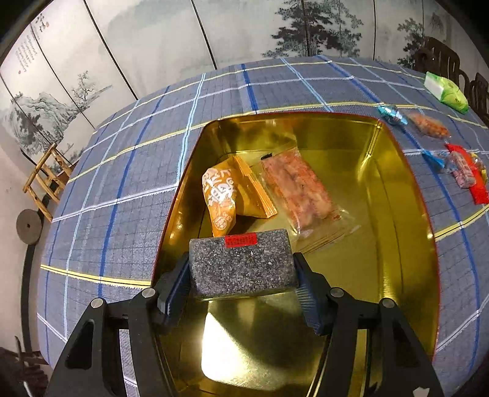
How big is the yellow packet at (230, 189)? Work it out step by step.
True size ~ 4.6 cm
Edges: (220, 162), (241, 215)
Apparent size = sqrt((241 - 220)**2 + (215 - 162)**2) = 57 px
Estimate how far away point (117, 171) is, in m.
0.255
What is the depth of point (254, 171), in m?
0.177
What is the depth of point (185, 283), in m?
0.088
